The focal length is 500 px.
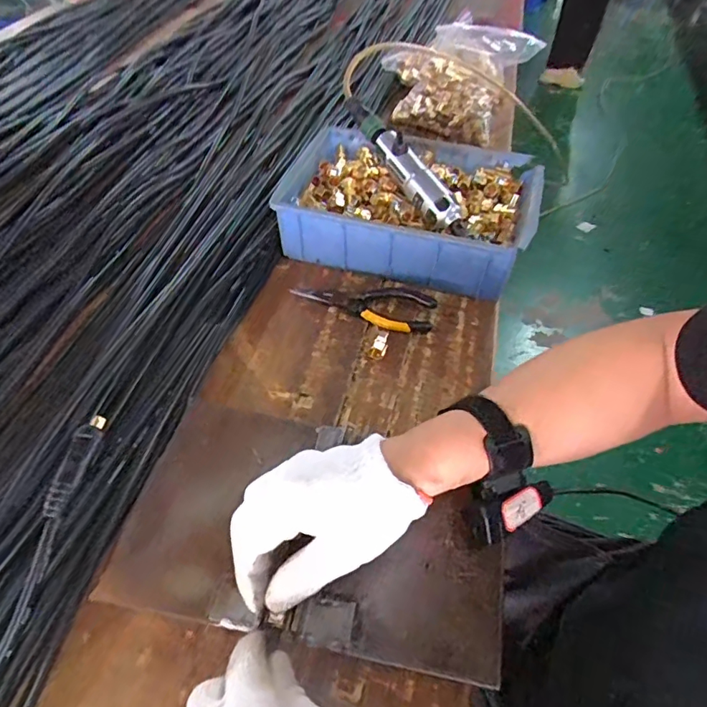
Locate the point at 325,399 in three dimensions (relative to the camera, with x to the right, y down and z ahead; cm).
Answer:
(-2.8, 4.6, 50.4)

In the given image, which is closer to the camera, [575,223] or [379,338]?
[379,338]

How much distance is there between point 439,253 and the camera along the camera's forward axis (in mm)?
561

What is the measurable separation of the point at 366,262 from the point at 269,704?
0.448 meters

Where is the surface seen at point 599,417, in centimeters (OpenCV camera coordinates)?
(18.7, 4.9, 38.2)

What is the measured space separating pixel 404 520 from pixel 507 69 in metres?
0.829

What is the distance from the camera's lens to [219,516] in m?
0.410

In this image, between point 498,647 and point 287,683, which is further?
point 498,647

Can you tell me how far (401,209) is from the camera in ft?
2.052

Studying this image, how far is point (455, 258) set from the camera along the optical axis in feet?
1.838

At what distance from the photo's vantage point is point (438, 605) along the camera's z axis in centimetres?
37.0

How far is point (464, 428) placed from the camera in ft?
1.189

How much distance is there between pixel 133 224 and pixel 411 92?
1.686 ft

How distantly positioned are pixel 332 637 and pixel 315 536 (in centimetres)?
7.8

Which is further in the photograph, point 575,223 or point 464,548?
point 575,223

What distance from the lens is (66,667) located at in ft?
1.177

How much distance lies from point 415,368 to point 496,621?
9.86 inches

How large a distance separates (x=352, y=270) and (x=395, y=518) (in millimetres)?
358

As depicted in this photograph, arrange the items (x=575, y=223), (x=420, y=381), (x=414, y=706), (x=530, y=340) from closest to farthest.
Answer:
(x=414, y=706) < (x=420, y=381) < (x=530, y=340) < (x=575, y=223)

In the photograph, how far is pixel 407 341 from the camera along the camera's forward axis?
55.2 centimetres

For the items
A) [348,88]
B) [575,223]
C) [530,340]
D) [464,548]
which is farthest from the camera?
[575,223]

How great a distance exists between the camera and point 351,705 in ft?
1.124

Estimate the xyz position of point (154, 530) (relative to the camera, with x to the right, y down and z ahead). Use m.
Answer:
(-0.160, 0.142, 0.404)
